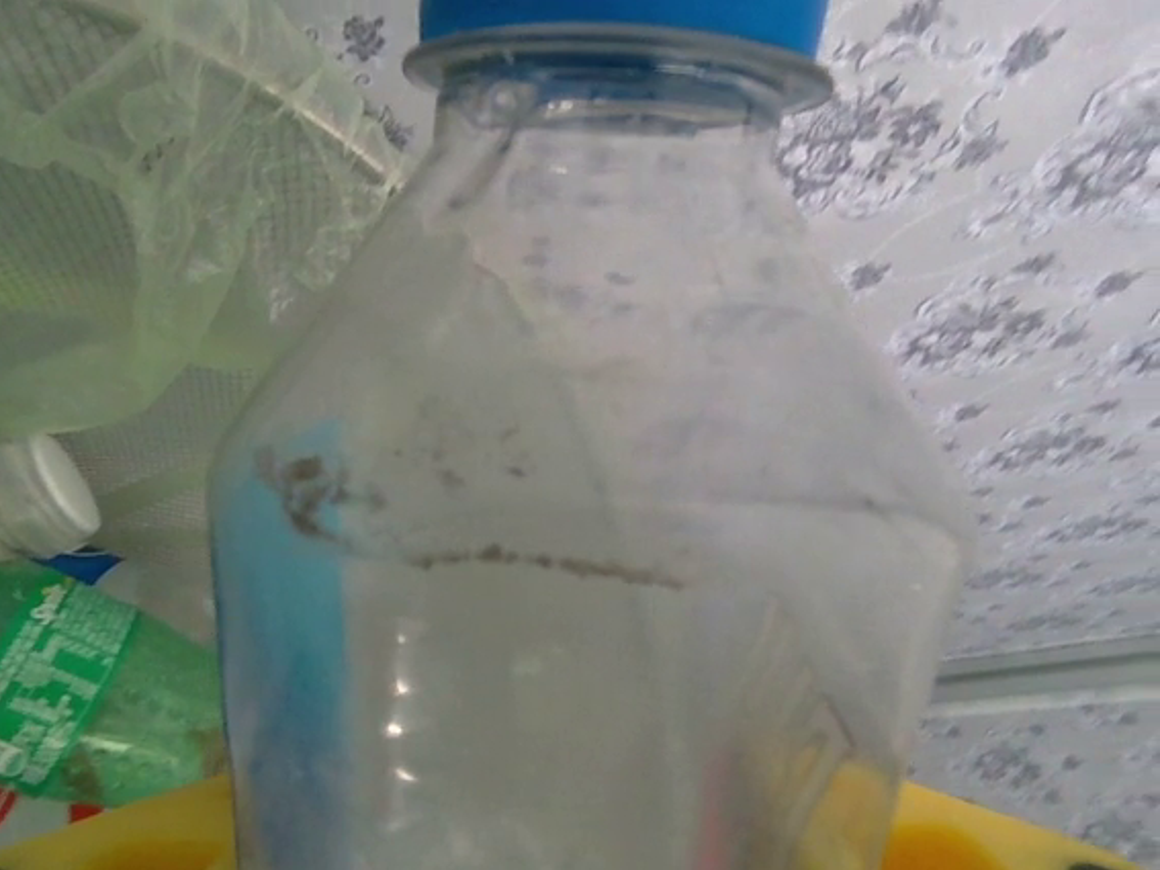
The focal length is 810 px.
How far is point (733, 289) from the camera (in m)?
0.065
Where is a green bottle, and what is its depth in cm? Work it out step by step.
Position in the image: (7, 674)
Edges: (36, 566), (36, 795)
Apparent span = 795 − 566 = 229 px
Real span ≈ 6.6 cm
Depth = focal length × real span ÷ apparent span = 810 × 6.6 ÷ 229 = 23.3 cm
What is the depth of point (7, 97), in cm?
14.3
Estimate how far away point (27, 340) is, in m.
0.215
